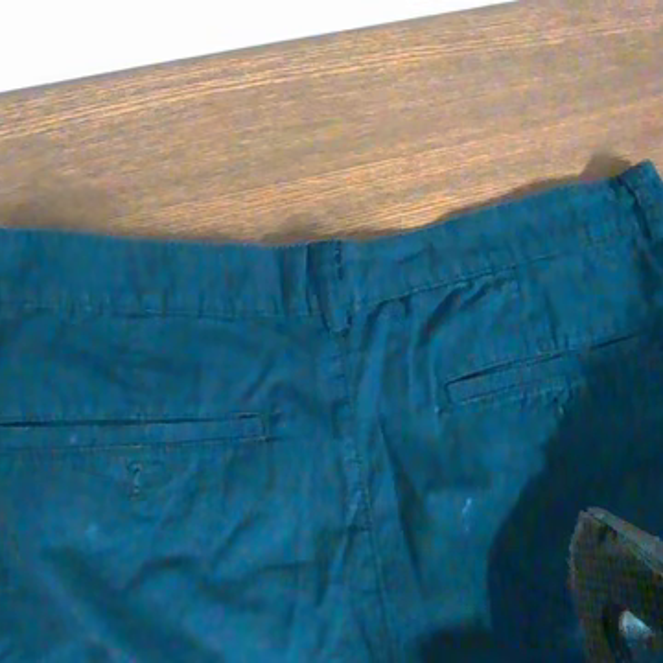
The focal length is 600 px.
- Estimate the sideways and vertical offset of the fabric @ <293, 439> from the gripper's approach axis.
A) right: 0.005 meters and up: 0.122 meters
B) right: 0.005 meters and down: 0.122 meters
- B
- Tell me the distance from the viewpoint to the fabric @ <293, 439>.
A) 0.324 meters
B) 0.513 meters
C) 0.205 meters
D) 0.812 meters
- A
